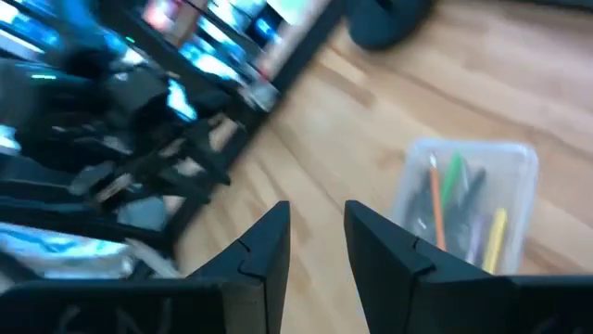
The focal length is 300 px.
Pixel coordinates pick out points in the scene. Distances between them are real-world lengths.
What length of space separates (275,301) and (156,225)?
717 millimetres

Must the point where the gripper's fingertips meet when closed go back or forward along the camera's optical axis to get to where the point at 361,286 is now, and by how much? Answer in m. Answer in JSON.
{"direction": "back", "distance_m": 0.020}

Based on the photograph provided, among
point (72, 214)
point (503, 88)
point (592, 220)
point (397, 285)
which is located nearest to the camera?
point (397, 285)

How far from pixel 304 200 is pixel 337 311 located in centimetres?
17.1

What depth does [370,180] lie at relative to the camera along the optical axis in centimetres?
42.1

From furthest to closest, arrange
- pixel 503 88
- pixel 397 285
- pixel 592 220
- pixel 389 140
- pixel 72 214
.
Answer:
pixel 72 214
pixel 389 140
pixel 503 88
pixel 592 220
pixel 397 285

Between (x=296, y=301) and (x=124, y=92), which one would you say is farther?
(x=296, y=301)

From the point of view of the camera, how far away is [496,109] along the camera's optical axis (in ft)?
1.128

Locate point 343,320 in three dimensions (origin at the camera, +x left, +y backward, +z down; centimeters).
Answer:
(-6.1, -37.7, 19.2)

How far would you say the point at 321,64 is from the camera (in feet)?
1.887

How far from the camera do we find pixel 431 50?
427 millimetres

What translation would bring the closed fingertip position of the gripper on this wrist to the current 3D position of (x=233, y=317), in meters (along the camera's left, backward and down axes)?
(0.018, 0.073, 0.000)

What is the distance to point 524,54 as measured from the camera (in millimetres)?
344

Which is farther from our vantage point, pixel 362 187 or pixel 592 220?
pixel 362 187

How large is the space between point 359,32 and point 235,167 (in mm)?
357

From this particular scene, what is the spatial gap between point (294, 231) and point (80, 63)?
0.348 metres

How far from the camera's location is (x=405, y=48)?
0.459 meters

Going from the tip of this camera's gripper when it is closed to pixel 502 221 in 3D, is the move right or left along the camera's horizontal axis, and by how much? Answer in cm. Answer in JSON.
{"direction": "right", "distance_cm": 20.1}

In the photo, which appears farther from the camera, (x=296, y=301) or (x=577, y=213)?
(x=296, y=301)

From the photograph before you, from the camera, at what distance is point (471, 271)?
0.061m

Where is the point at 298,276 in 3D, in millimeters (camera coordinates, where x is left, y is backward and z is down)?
(-6, -444, 162)

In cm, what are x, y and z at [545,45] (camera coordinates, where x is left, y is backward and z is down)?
(-28.0, -33.3, -13.5)

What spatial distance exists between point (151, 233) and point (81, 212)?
0.151 meters

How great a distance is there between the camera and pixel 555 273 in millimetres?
265

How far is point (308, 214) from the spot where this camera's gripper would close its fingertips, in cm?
36.8

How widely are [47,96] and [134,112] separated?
70 millimetres

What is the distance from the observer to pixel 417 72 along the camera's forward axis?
1.414 ft
